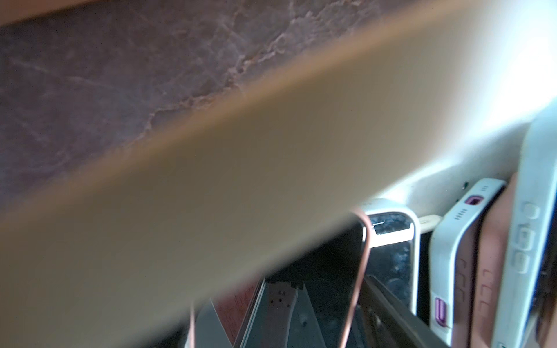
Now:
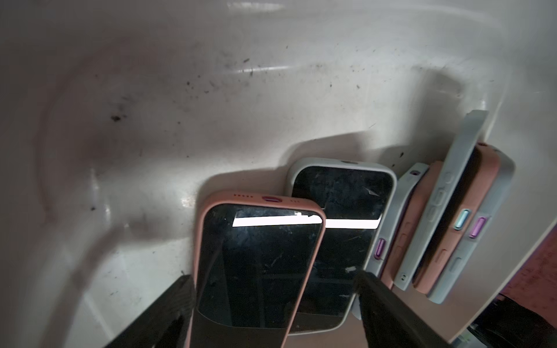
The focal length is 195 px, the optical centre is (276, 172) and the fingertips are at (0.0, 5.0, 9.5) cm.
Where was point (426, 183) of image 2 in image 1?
[501, 214]
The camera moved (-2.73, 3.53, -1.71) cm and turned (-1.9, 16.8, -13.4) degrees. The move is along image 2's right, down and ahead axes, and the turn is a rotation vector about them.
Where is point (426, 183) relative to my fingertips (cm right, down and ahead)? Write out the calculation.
Same point in image 1: (501, 214)
Lens distortion: small
Corrected for the turn = (501, 214) rotated by (1.9, -16.8, 13.4) degrees = (388, 233)
Parallax in y = 233 - 183 = 50 px
Pixels from centre = 233 - 172 = 61 px
Depth = (focal length × move down - pixels from centre × move ahead) / parallax = (195 × 3.53 - 61 × (-1.71)) / 50 = (688.35 - (-104.31)) / 50 = 792.66 / 50 = 15.9 cm
Right of the camera = (x - centre x) × depth / focal length = (426 - 276) × 15.9 / 195 = 12.2 cm
Down from the camera = (y - centre y) × depth / focal length = (183 - 172) × 15.9 / 195 = 0.9 cm
From the fingertips = (right, down, depth) - fingertips = (12.2, 0.9, 15.9) - (0.0, 5.0, 9.5) = (12.2, -4.1, 6.4) cm
If I closed now, would that point be between the fingertips? no
